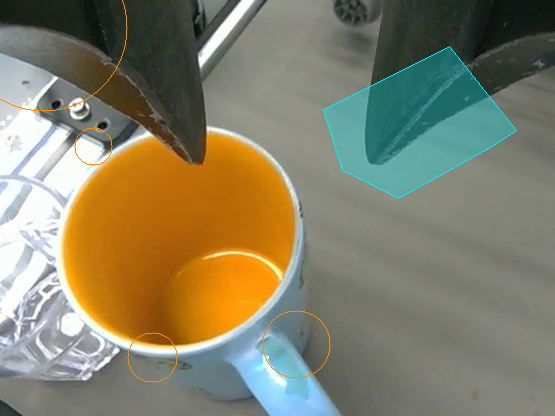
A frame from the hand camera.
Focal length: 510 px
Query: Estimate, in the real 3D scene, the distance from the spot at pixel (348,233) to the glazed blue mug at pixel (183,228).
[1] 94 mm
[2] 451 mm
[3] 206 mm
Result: 1
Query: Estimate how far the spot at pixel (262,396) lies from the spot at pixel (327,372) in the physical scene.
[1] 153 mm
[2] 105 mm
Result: 2
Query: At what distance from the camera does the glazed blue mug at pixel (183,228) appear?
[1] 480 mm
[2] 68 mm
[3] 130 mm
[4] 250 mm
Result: 4
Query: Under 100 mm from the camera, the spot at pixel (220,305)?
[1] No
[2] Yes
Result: 1
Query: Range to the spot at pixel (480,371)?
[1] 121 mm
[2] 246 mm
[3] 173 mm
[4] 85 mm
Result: 2
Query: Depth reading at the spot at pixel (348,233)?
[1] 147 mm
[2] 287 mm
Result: 2
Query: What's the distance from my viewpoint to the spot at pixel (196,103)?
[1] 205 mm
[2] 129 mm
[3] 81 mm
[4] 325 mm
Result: 2
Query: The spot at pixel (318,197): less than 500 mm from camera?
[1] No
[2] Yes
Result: 2
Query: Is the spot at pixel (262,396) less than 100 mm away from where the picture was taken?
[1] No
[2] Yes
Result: 1
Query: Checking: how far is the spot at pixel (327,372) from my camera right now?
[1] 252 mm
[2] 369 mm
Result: 1
